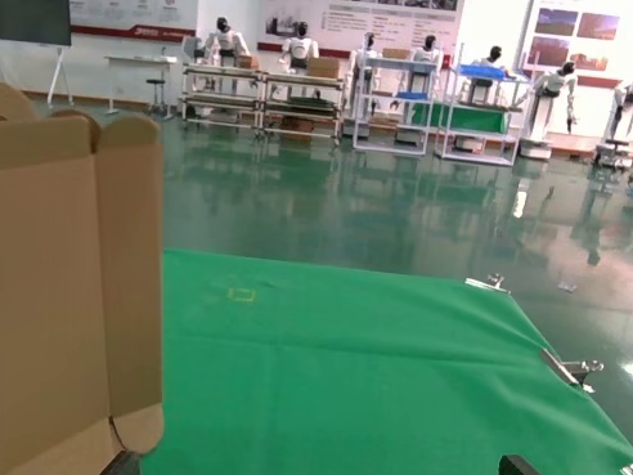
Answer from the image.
> Is the paper box at (3, 323) set back farther from the camera than pixel (219, 442)? Write 1 for yes and 0 for no.
0
> At what distance from the camera does pixel (82, 453) appear? No need to be exact.
0.4 metres
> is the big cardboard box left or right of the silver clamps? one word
Left
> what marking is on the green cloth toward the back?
a small yellow rectangular outline
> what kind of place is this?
It's a large indoor robotics lab or training room with several humanoid robots standing by shelves along the back wall.
> Camera-to-pixel (82, 54) range? No need to be exact.
5.8 metres
